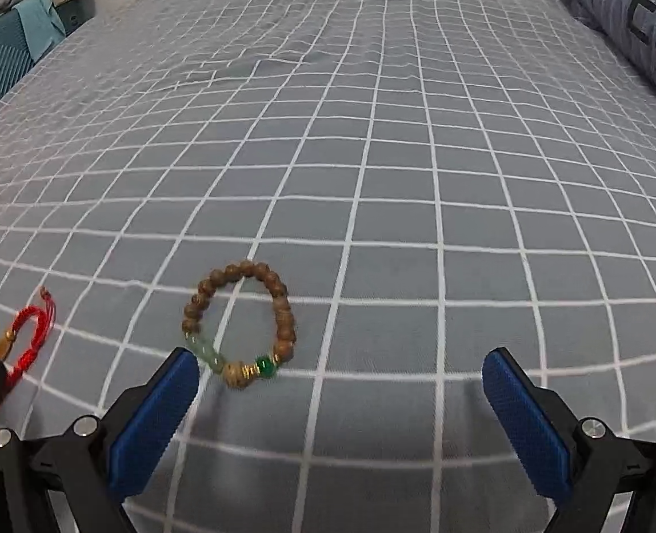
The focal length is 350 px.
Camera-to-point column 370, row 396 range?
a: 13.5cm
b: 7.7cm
a
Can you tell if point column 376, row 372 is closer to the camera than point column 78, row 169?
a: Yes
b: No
a
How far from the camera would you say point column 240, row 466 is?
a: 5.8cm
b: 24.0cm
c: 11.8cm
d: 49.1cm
c
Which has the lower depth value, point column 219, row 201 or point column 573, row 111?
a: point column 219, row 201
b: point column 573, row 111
a
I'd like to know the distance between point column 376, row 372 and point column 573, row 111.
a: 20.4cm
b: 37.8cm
b
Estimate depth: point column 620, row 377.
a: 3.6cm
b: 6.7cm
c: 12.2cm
c
